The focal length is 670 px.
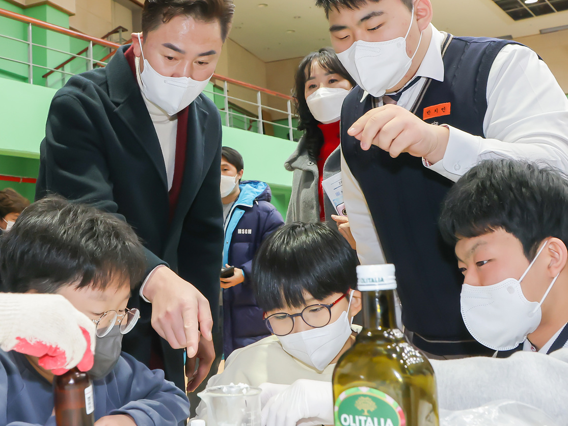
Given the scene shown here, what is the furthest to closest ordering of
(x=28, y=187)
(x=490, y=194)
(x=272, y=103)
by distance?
(x=272, y=103) → (x=28, y=187) → (x=490, y=194)

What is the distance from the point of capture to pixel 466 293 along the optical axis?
54.0 inches

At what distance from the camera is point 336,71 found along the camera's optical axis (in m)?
2.89

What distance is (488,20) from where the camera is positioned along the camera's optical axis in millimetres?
13261

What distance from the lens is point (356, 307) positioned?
79.0 inches

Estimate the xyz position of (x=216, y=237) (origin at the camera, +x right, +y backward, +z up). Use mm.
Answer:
(-217, -2130, -77)

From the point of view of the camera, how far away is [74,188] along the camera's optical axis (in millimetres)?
1730

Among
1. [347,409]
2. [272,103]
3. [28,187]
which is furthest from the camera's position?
[272,103]

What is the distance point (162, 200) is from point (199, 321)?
0.54 m

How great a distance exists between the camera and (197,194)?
2.07 m

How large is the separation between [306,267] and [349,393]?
1237 millimetres

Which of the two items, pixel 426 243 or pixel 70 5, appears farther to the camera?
pixel 70 5

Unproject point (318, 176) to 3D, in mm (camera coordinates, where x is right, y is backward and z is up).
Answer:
(153, -3121, 167)

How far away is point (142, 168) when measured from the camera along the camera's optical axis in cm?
186

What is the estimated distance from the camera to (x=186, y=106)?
1971mm

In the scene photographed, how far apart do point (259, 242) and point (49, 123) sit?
2.04 meters

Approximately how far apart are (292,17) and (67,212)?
39.7 feet

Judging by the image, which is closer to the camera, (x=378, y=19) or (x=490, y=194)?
(x=490, y=194)

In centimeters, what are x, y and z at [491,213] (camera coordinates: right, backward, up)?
(39, -134, 0)

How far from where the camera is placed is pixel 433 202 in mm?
1733

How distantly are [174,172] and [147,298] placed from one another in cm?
54

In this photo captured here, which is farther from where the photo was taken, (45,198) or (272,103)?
(272,103)

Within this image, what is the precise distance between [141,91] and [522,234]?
1.12 meters
